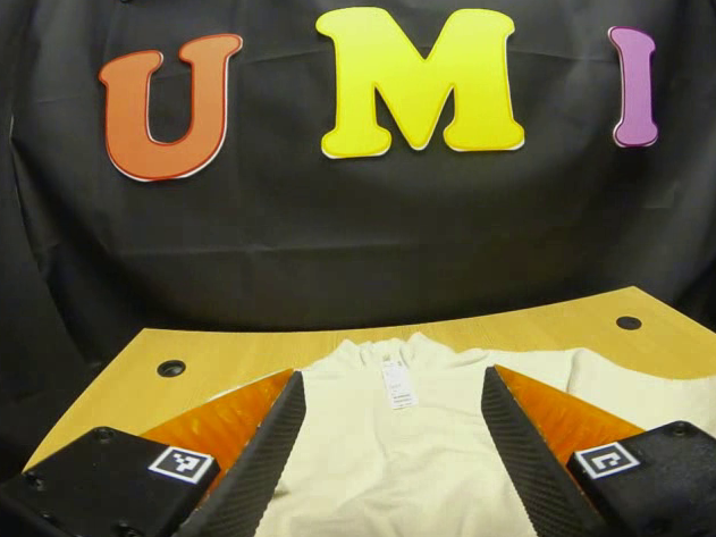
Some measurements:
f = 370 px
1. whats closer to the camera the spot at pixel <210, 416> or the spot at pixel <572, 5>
The spot at pixel <210, 416> sits closer.
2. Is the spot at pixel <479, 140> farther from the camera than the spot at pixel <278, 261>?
no
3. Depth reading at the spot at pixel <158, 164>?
Approximately 22.6 inches.
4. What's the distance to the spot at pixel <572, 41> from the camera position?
The spot at pixel <572, 41> sits about 18.5 inches away.
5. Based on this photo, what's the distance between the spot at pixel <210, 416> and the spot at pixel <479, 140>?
I get 23.7 inches.
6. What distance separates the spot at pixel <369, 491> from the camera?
I'd say 12.1 inches.
